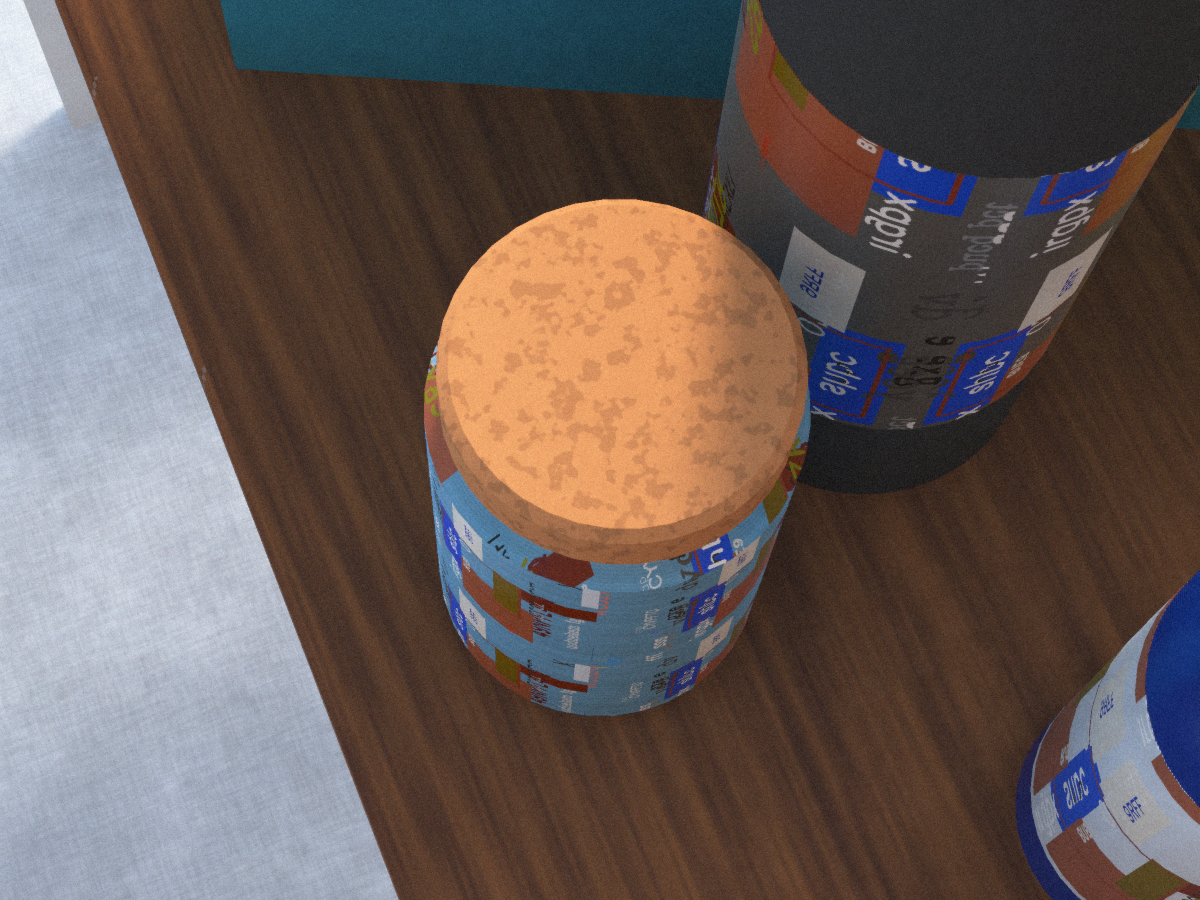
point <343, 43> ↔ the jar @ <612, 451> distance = 17.7 cm
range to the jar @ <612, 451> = 36.4 cm
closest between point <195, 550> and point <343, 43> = point <343, 43>
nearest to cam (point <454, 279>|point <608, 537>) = point <608, 537>
